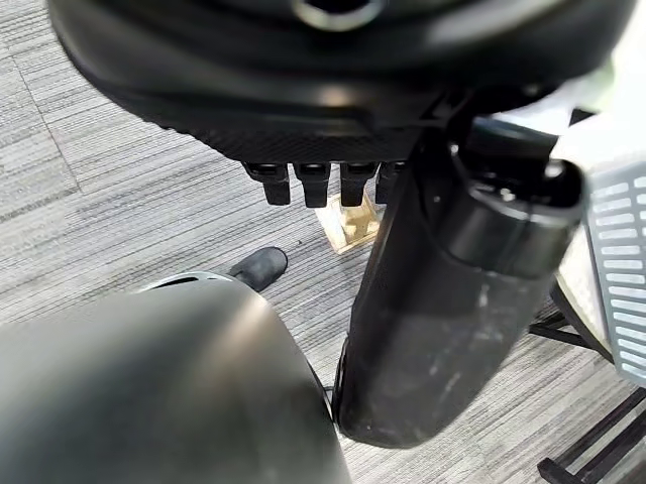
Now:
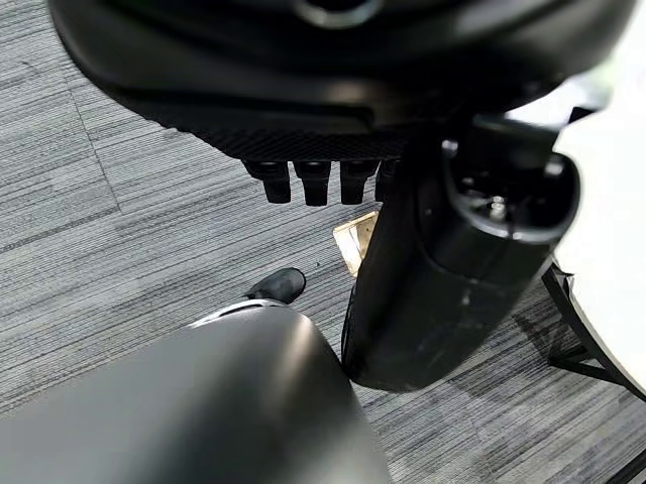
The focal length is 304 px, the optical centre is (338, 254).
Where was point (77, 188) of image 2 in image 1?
[30, 167]
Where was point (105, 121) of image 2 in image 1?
[55, 91]
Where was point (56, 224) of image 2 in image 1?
[11, 208]
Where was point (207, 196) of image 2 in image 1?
[176, 171]
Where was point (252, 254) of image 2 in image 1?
[230, 234]
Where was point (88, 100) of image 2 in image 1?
[34, 67]
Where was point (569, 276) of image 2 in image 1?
hidden
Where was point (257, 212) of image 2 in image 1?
[233, 188]
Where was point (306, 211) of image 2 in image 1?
hidden
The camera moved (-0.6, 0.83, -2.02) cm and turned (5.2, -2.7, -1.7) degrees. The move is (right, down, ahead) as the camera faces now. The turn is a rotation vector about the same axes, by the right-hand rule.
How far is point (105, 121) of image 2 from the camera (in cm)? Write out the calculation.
In image 1: (55, 91)
Lens distortion: small
Without the rotation = (55, 91) rotated by (-5.2, 2.7, 1.7) degrees = (96, 123)
Shift in x = 96 - 105 = -9 px, too small to triangulate
Depth: about 57.1 cm
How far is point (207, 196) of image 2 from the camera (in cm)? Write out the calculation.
In image 1: (176, 171)
Lens distortion: small
Without the rotation = (176, 171) rotated by (-5.2, 2.7, 1.7) degrees = (199, 197)
Shift in x = 199 - 207 = -8 px, too small to triangulate
Depth: about 59.3 cm
